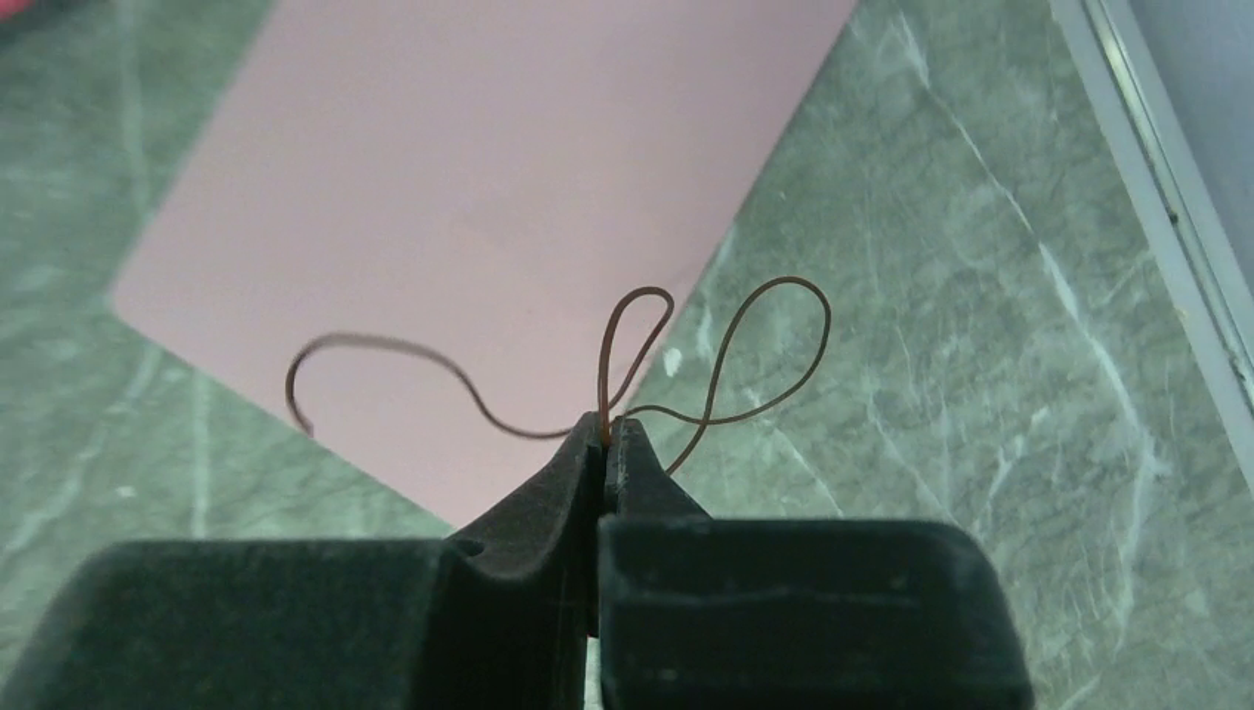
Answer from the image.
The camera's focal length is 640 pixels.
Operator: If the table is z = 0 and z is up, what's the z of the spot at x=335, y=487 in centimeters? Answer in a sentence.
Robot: Its height is 0.0 cm.
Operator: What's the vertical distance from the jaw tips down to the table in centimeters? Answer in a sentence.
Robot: The drop is 11.4 cm.
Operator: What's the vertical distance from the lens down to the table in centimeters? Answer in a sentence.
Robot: It's 26.3 cm up.
